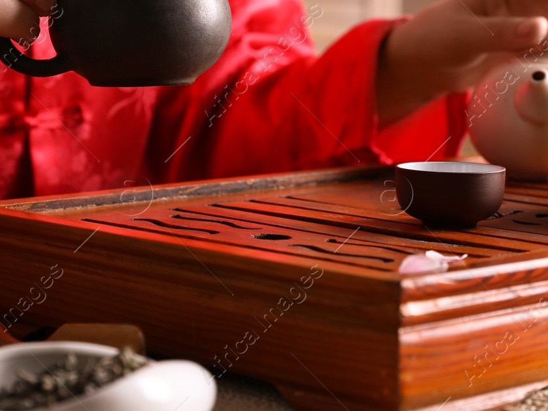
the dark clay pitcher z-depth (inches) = 30
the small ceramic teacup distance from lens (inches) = 31
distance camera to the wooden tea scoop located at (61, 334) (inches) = 28
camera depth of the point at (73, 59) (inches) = 31
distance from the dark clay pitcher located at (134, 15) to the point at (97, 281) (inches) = 5
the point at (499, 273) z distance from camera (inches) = 27
